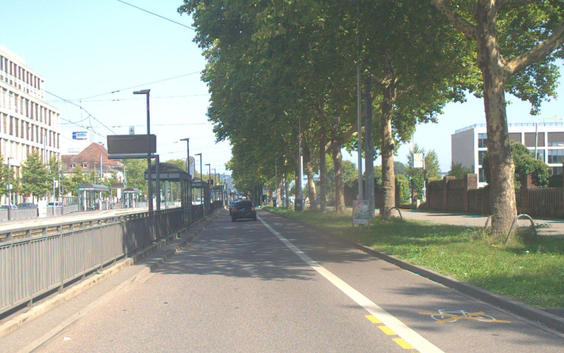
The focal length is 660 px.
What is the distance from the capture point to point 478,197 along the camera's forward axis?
144ft

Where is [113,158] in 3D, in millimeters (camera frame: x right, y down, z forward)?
(-5835, -604, 22847)

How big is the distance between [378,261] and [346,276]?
3.16 metres

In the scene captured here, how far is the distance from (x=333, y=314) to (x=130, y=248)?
784 centimetres

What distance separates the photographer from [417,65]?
76.9 ft

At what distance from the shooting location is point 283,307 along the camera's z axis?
968cm

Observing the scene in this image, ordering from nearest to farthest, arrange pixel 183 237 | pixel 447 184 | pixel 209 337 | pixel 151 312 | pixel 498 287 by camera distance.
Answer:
pixel 209 337, pixel 151 312, pixel 498 287, pixel 183 237, pixel 447 184

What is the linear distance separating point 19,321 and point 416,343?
14.4 ft

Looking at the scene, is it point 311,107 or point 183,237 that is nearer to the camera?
point 183,237

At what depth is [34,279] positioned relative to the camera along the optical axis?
26.9 ft

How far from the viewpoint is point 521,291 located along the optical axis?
32.7 feet

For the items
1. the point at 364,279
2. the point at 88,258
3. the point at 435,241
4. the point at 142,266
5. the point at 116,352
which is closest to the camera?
the point at 116,352

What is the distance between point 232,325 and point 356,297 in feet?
9.03

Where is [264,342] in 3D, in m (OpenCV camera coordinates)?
(-0.20, 1.73, 7.21)

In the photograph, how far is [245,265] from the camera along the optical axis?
52.5 ft

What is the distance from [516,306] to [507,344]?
2216 mm

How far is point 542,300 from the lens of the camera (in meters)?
9.30

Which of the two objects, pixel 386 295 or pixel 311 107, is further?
pixel 311 107

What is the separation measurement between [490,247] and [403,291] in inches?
263

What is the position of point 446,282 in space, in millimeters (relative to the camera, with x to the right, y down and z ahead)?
(2989, 1844, 12110)

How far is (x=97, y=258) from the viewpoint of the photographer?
11.9 metres

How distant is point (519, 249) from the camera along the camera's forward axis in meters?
16.1

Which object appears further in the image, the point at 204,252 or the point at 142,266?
the point at 204,252
